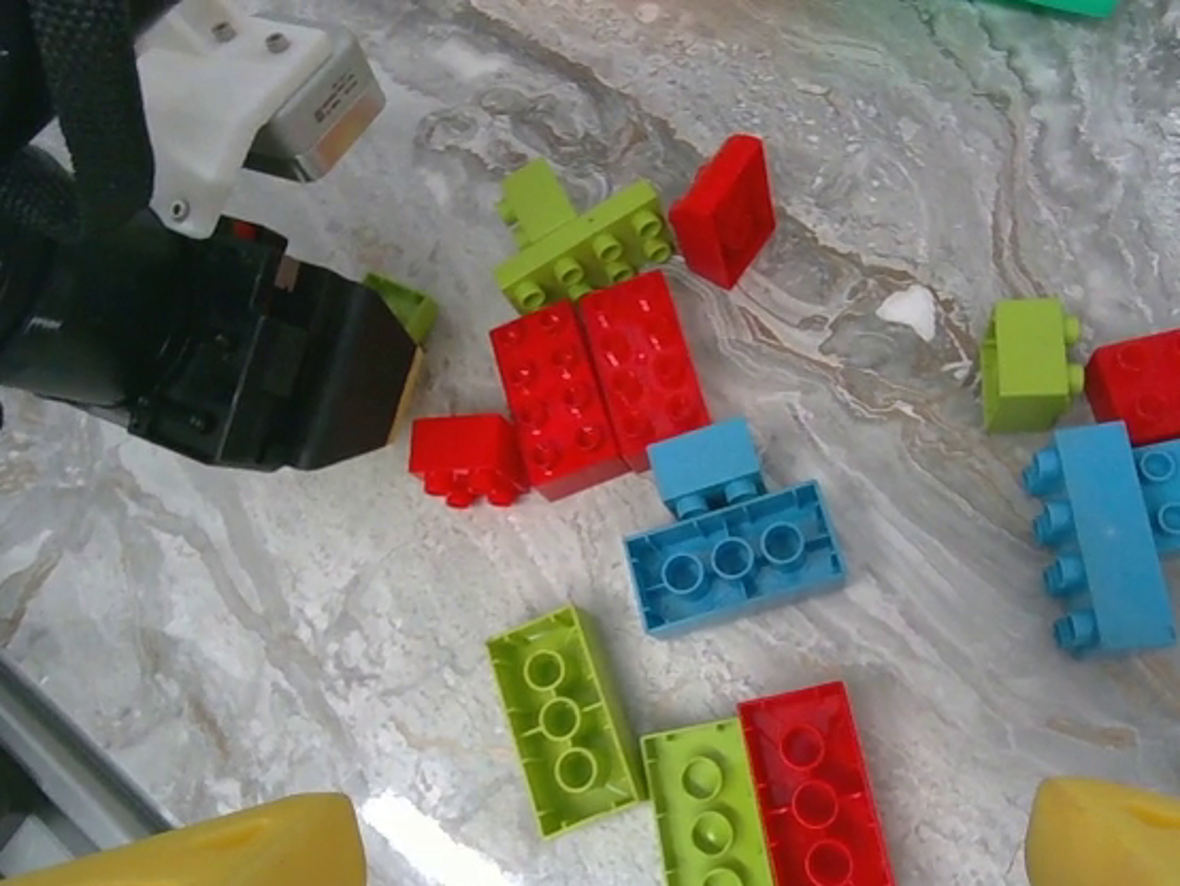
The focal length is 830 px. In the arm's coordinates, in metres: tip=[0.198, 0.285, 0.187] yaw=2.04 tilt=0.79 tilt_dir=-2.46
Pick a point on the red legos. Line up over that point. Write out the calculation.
Red legos: pixel (597, 384)
Where the gripper would land: (804, 803)
Gap right in the image ≈ -0.061 m
Gap up in the image ≈ 0.136 m
Image right, in the arm's axes = (cos(yaw), sin(yaw)) = (cos(2.04), sin(2.04)) = (-0.452, 0.892)
Image up, in the arm's axes = (-sin(yaw), cos(yaw)) = (-0.892, -0.452)
Move = gap right × image right + gap up × image up = -0.061 × (-0.452, 0.892) + 0.136 × (-0.892, -0.452) = (-0.094, -0.116) m
New position = tip + move = (0.198, 0.285) + (-0.094, -0.116) = (0.104, 0.169) m
Length of the move = √((-0.094)² + (-0.116)²) = 0.149 m
Lined up before moving (within 0.02 m)? 0.149 ≥ 0.02, so no
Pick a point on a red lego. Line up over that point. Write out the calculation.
Red lego: pixel (821, 806)
Where the gripper would land: (804, 803)
Gap right in the image ≈ 0.005 m
Gap up in the image ≈ -0.001 m
Image right, in the arm's axes = (cos(yaw), sin(yaw)) = (cos(2.04), sin(2.04)) = (-0.452, 0.892)
Image up, in the arm's axes = (-sin(yaw), cos(yaw)) = (-0.892, -0.452)
Move = gap right × image right + gap up × image up = 0.005 × (-0.452, 0.892) + (-0.001) × (-0.892, -0.452) = (-0.001, 0.005) m
New position = tip + move = (0.198, 0.285) + (-0.001, 0.005) = (0.197, 0.290) m
Length of the move = √((-0.001)² + 0.005²) = 0.005 m
Lined up before moving (within 0.02 m)? 0.005 < 0.02, so yes
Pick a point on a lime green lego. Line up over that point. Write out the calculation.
Lime green lego: pixel (710, 835)
Where the gripper would land: (804, 803)
Gap right in the image ≈ -0.030 m
Gap up in the image ≈ -0.010 m
Image right, in the arm's axes = (cos(yaw), sin(yaw)) = (cos(2.04), sin(2.04)) = (-0.452, 0.892)
Image up, in the arm's axes = (-sin(yaw), cos(yaw)) = (-0.892, -0.452)
Move = gap right × image right + gap up × image up = -0.030 × (-0.452, 0.892) + (-0.010) × (-0.892, -0.452) = (0.022, -0.022) m
New position = tip + move = (0.198, 0.285) + (0.022, -0.022) = (0.220, 0.263) m
Length of the move = √(0.022² + (-0.022)²) = 0.031 m
Lined up before moving (within 0.02 m)? 0.031 ≥ 0.02, so no
